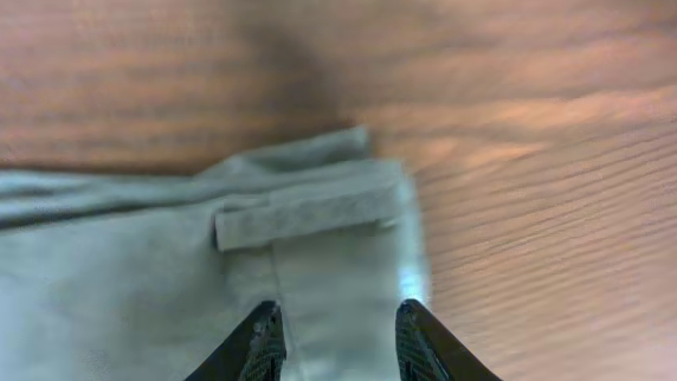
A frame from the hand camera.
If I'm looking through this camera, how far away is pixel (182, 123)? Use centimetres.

14.6 cm, roughly.

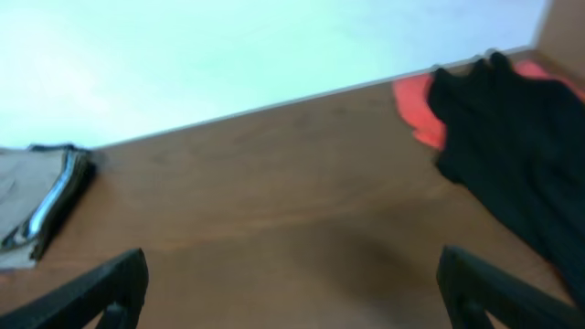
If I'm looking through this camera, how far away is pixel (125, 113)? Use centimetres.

68.3 cm, roughly.

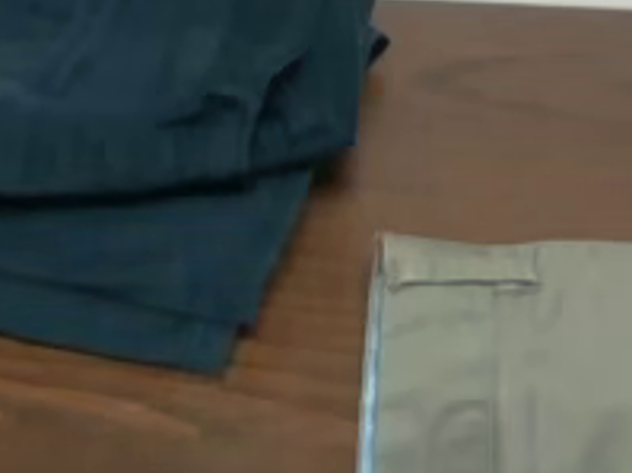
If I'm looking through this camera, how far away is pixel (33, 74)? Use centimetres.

38.9 cm, roughly.

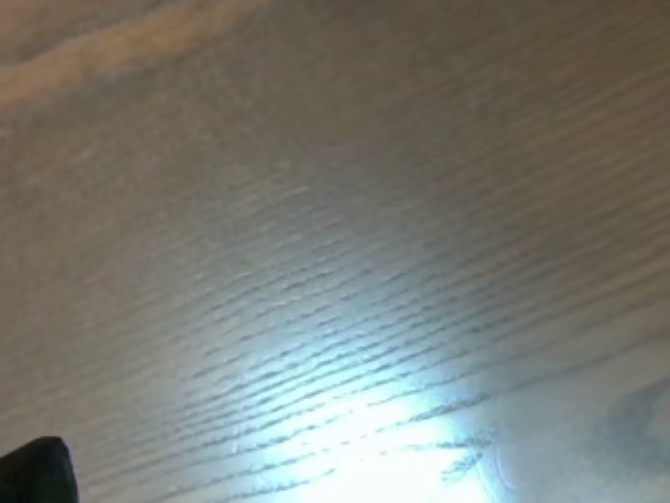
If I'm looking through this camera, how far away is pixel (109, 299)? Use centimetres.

26.2 cm, roughly.

